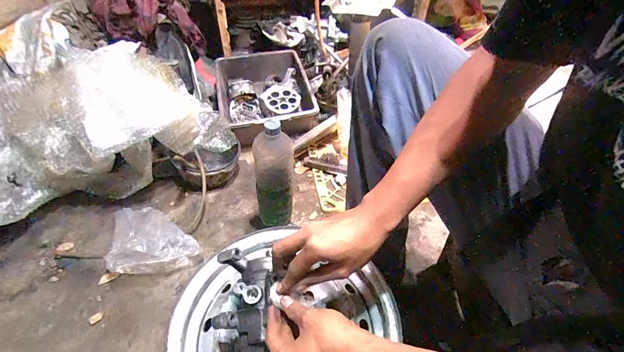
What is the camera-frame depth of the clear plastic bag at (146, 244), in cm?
74.2
